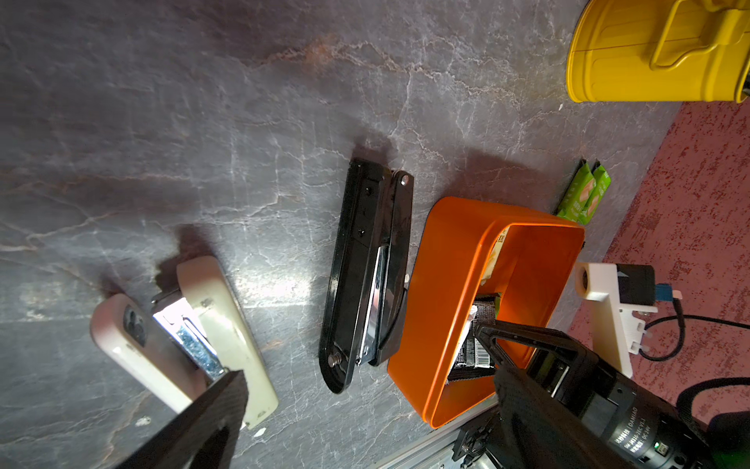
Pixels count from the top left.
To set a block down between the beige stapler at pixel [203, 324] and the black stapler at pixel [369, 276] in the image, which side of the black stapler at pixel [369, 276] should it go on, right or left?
Left.

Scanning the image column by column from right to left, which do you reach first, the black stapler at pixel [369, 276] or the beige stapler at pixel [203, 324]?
The black stapler.

